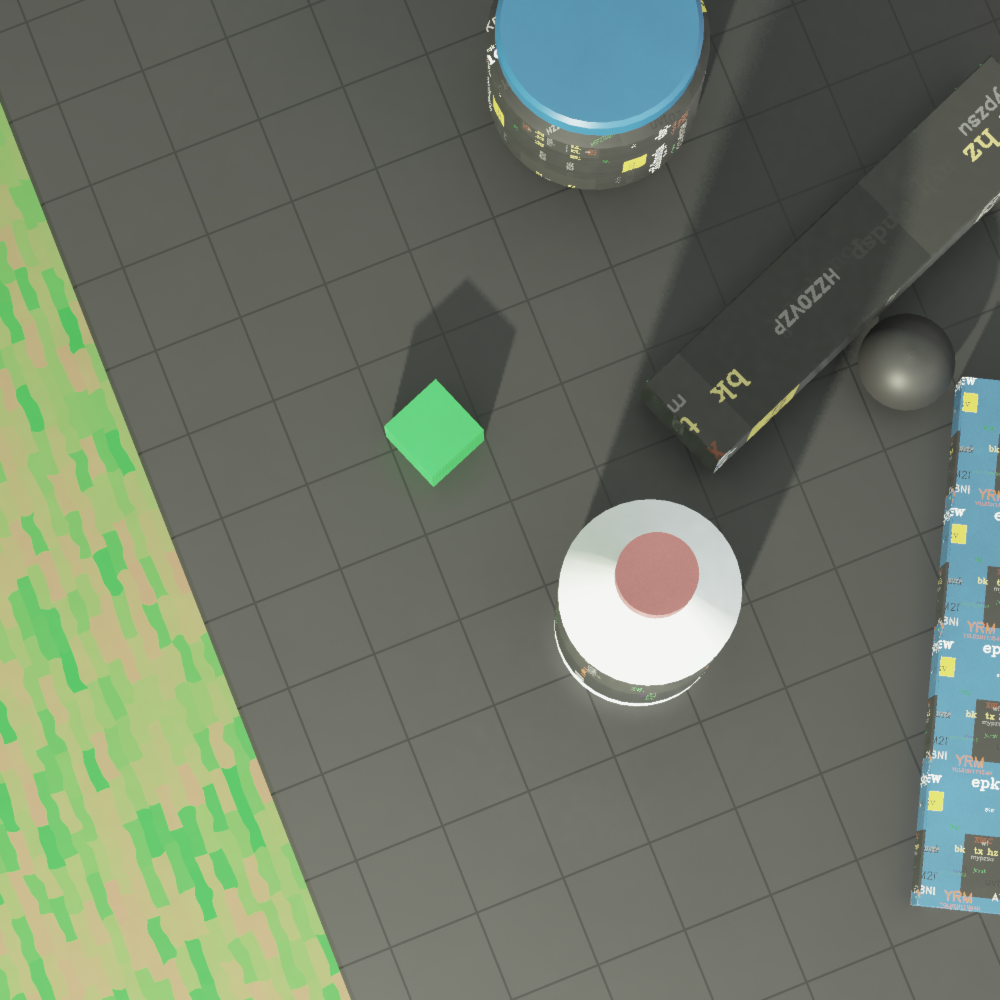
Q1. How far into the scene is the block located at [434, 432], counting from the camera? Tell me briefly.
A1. Roughly 135 centimeters.

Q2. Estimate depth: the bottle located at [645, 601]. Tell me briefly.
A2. Roughly 118 centimeters.

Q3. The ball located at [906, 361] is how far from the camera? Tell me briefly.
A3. It's 135 centimeters away.

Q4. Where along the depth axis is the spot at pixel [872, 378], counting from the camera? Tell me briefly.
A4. 135 centimeters, roughly.

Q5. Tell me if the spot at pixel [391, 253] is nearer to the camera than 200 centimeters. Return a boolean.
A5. true

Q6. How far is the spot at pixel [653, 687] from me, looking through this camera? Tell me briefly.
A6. 127 centimeters from the camera.

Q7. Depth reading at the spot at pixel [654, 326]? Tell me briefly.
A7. Depth: 139 centimeters.

